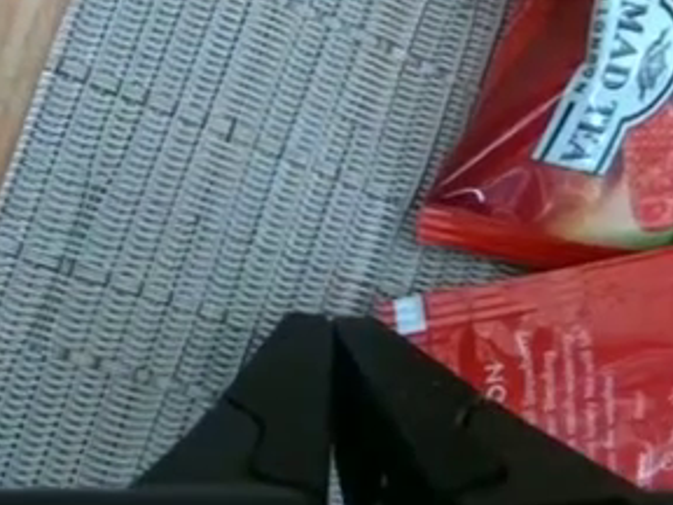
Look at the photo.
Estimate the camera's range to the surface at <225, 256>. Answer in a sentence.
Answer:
The surface at <225, 256> sits 10.5 cm from the camera.
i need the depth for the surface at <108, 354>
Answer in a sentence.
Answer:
The surface at <108, 354> is at a depth of 10.0 cm.
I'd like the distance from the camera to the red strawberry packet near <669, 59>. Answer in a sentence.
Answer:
The red strawberry packet near <669, 59> has a depth from the camera of 10.7 cm.
